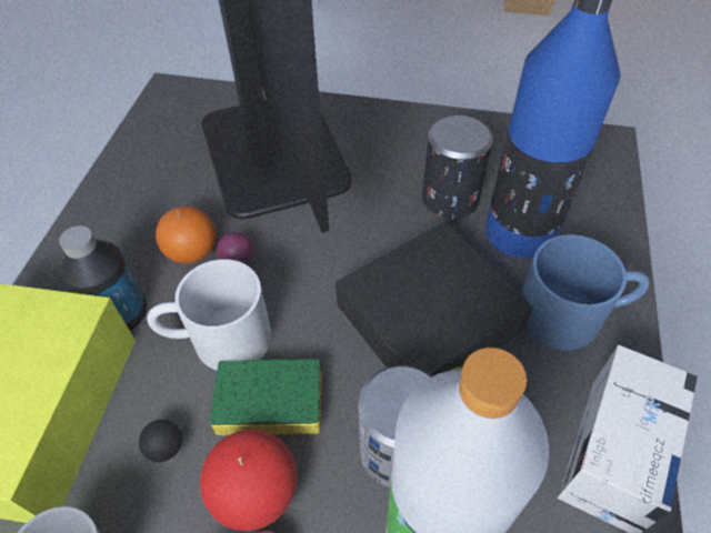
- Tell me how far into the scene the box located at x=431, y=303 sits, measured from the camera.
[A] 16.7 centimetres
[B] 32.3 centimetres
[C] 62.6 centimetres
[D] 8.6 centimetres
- C
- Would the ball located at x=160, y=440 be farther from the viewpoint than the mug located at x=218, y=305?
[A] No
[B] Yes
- A
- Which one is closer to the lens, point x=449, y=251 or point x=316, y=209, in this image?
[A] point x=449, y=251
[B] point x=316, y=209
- B
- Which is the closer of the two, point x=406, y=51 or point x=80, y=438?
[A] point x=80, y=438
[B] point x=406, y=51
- A
